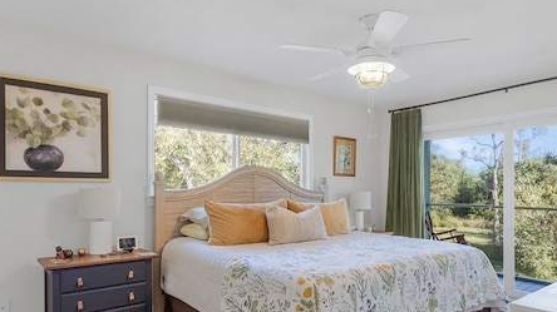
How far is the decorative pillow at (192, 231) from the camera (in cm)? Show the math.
Endpoints: (179, 229), (208, 236)
Actual size ≈ 27.0 cm
Size in the image = √((208 - 179)² + (236 - 229)²) = 30 px
Focal length ≈ 370 px
Distance = focal length · actual size / size in the image = 370 · 27.0 / 30 = 333.0 cm
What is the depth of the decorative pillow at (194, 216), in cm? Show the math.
Endpoints: (179, 217), (207, 217)
Actual size ≈ 25.7 cm
Size in the image = 207 - 179 = 28 px
Distance = focal length · actual size / size in the image = 370 · 25.7 / 28 = 339.6 cm
